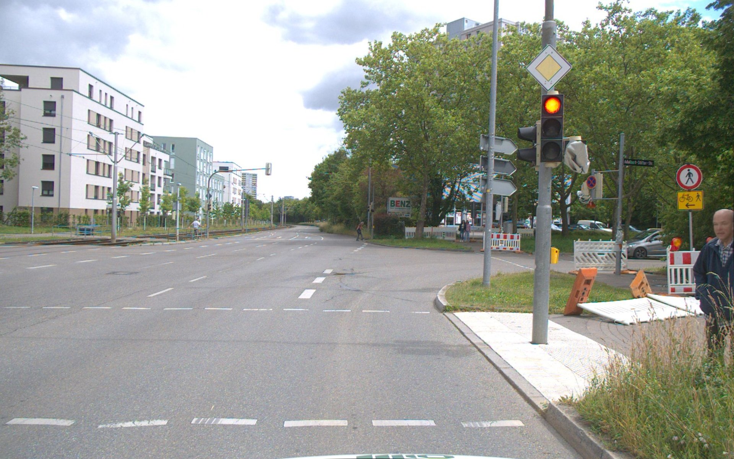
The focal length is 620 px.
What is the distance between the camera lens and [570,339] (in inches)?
323

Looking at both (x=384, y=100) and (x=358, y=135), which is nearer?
(x=358, y=135)

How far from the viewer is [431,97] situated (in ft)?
138

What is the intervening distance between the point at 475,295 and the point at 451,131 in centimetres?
2851

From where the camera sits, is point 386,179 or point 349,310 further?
point 386,179

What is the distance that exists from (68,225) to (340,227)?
30876 mm

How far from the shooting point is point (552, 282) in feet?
50.6

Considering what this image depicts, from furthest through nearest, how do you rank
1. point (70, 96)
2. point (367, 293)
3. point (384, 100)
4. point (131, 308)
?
point (70, 96) > point (384, 100) > point (367, 293) > point (131, 308)

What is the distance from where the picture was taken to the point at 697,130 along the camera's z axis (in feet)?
52.1

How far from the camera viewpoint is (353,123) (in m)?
40.9

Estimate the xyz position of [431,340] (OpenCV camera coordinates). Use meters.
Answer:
(0.78, 1.48, 8.34)

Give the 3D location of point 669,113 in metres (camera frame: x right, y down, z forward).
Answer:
(9.25, -3.33, 19.22)

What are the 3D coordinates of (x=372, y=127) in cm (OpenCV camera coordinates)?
(-1, -624, 4132)

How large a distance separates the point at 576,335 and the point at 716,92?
1059 cm

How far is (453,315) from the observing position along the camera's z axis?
34.2ft

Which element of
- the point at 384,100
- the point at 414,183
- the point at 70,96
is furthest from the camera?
the point at 70,96

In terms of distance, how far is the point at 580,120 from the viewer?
3342cm

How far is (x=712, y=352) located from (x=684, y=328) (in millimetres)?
406

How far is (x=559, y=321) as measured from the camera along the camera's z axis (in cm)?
1007

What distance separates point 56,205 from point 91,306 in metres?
66.7

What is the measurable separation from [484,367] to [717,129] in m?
12.1

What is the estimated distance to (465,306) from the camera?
1098 cm
